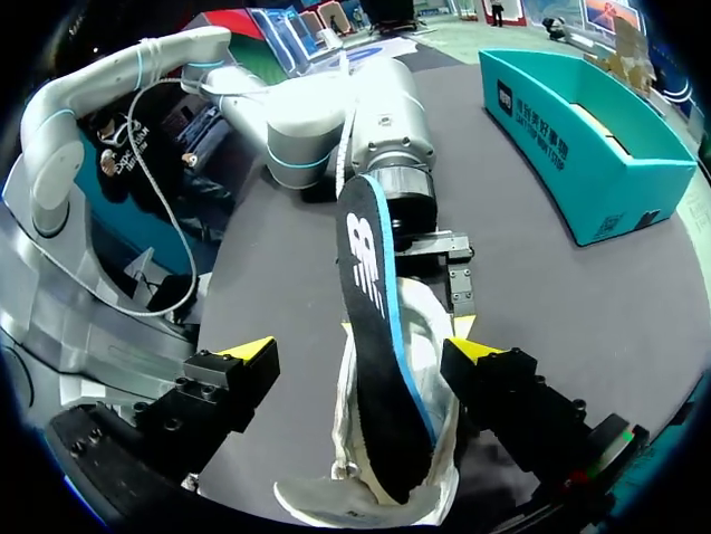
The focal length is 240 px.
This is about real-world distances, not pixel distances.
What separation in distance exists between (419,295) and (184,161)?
170.1 cm

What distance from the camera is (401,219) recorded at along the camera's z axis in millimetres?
174

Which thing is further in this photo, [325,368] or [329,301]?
[329,301]

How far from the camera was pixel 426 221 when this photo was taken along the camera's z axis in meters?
0.18

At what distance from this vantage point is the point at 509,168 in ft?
0.94

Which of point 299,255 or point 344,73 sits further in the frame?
point 299,255

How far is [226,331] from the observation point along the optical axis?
13.71 inches

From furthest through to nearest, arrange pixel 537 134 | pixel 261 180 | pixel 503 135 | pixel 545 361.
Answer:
pixel 261 180
pixel 503 135
pixel 537 134
pixel 545 361

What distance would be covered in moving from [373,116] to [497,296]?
23.6cm

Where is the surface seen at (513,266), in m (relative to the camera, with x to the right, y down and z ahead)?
(0.180, 0.001, 0.227)

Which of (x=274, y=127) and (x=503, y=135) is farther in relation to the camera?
(x=503, y=135)

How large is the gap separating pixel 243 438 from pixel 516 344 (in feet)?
1.21

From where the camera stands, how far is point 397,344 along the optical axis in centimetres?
11.3

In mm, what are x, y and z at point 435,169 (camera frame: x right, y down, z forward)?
(127, -154, 338)

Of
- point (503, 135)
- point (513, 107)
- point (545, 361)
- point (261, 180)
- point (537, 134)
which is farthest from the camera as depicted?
point (261, 180)

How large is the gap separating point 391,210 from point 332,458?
0.872ft

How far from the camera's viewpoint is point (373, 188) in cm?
11.9

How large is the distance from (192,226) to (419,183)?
176.2 centimetres

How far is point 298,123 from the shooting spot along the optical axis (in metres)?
0.23

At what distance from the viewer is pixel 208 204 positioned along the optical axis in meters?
1.42

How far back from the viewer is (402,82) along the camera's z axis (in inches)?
8.92

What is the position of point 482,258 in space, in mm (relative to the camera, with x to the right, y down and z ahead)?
(148, -9, 248)

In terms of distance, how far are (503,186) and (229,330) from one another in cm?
48.1
